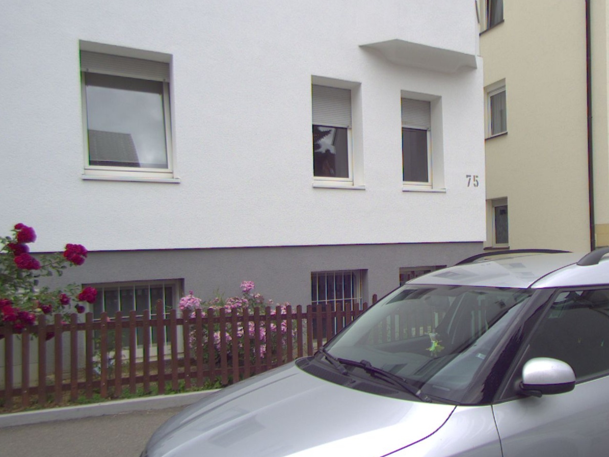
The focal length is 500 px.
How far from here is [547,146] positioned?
1292cm

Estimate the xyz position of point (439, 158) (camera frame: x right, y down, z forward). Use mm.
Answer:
(2360, -1173, 8593)

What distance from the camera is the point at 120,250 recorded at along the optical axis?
6.62 m

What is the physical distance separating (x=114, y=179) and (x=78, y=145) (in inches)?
24.6

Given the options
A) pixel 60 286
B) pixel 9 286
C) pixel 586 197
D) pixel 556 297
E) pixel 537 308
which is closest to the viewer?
pixel 537 308

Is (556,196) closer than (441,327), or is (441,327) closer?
(441,327)

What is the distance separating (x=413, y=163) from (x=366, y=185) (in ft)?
9.07

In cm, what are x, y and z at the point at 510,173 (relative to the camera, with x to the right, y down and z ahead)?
(599, -154, 1402)

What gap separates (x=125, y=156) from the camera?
7295mm

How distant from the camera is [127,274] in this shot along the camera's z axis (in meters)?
6.62

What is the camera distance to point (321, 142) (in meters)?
13.1

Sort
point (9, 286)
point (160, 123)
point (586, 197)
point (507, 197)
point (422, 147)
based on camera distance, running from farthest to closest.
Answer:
point (507, 197) → point (586, 197) → point (422, 147) → point (160, 123) → point (9, 286)

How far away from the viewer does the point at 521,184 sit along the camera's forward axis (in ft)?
45.0

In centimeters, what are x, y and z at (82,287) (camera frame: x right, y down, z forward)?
(-275, 73, 667)

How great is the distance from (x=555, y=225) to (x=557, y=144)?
2045 millimetres

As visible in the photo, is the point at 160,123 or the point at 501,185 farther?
the point at 501,185

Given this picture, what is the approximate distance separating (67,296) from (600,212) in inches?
443

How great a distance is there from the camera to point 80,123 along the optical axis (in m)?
6.89

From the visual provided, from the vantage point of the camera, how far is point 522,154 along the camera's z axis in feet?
44.9

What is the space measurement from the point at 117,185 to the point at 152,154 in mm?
1022

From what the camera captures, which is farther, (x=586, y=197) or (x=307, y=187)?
(x=586, y=197)

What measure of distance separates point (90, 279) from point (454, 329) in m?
4.73

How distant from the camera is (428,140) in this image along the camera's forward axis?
8.88 m
